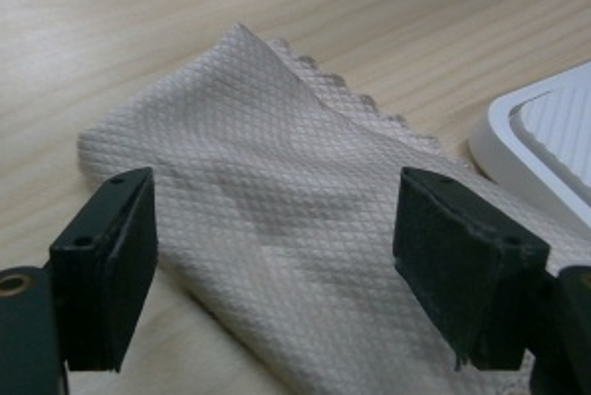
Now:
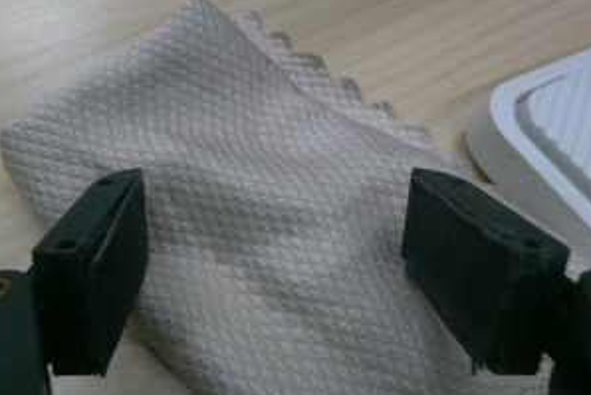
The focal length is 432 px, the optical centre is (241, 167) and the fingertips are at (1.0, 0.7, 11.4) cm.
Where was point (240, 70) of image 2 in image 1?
[275, 88]
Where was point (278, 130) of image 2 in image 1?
[307, 138]
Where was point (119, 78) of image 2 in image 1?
[176, 92]
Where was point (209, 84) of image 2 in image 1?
[249, 99]
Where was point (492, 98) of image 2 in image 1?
[490, 110]
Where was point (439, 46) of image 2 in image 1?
[442, 68]
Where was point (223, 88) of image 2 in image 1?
[261, 102]
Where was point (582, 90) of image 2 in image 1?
[565, 103]
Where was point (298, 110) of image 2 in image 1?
[324, 121]
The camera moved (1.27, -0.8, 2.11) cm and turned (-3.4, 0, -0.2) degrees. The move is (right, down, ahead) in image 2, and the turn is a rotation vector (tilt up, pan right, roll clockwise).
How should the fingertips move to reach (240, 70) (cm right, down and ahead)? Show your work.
Match in image 1: (275, 88)
Lens distortion: small
Without the rotation = (275, 88) rotated by (3.4, 0, 0.2) degrees = (276, 61)
Parallax in x = 276 - 240 = 36 px
Pixels from centre = 276 - 241 = 35 px
Depth = (focal length × move right - pixels from centre × move ahead) / parallax = (432 × 1.27 - 35 × 2.11) / 36 = (548.64 - 73.85) / 36 = 474.79 / 36 = 13.2 cm
Right of the camera = (x - centre x) × depth / focal length = (240 - 241) × 13.2 / 432 = 0.0 cm
Down from the camera = (y - centre y) × depth / focal length = (70 - 167) × 13.2 / 432 = -3.0 cm
From the fingertips = (right, down, depth) - fingertips = (0.0, -3.0, 13.2) - (1.0, 0.7, 11.4) = (-1.0, -3.7, 1.8) cm
If I closed now, would that point be between the fingertips? no
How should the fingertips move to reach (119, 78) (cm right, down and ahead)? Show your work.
Match in image 1: (176, 92)
Lens distortion: small
Without the rotation = (176, 92) rotated by (3.4, 0, 0.2) degrees = (176, 65)
Parallax in x = 176 - 119 = 57 px
Pixels from centre = 176 - 241 = -65 px
Depth = (focal length × move right - pixels from centre × move ahead) / parallax = (432 × 1.27 - (-65) × 2.11) / 57 = (548.64 - (-137.15)) / 57 = 685.79 / 57 = 12.0 cm
Right of the camera = (x - centre x) × depth / focal length = (119 - 241) × 12.0 / 432 = -3.4 cm
Down from the camera = (y - centre y) × depth / focal length = (78 - 167) × 12.0 / 432 = -2.5 cm
From the fingertips = (right, down, depth) - fingertips = (-3.4, -2.5, 12.0) - (1.0, 0.7, 11.4) = (-4.4, -3.2, 0.6) cm
If I closed now, would that point be between the fingertips? no
